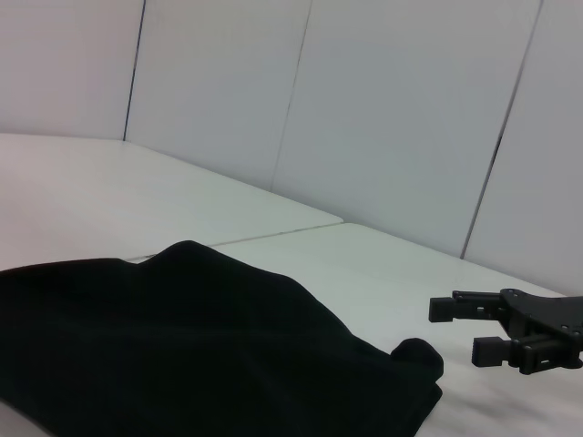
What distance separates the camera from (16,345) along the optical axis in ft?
1.139

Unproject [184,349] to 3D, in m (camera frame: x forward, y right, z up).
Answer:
(0.371, -0.067, -0.085)

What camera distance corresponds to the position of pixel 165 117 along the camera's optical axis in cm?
114.0

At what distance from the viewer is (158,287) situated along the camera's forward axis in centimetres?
47.5

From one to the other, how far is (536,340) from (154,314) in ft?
0.908

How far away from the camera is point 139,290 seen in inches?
18.16

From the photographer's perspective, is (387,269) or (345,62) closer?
(387,269)

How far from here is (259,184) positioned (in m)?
1.048

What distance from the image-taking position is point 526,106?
813 mm

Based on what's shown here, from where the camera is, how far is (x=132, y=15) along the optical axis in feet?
3.677

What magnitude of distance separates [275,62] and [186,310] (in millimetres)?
670

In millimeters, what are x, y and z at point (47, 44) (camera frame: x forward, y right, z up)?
(1014, -430, 322)

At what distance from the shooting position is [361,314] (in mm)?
546

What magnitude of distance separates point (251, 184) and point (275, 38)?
268mm

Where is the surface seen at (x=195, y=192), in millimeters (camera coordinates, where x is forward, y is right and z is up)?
(889, -144, 47)

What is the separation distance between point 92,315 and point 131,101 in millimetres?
850

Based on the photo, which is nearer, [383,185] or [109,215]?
[109,215]

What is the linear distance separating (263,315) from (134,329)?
0.115m

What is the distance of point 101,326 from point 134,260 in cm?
16.4

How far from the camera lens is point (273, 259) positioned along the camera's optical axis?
25.71 inches

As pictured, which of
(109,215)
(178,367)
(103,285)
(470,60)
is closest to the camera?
(178,367)

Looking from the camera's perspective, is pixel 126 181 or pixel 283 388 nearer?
pixel 283 388

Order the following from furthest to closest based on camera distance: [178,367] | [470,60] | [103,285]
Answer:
[470,60]
[103,285]
[178,367]
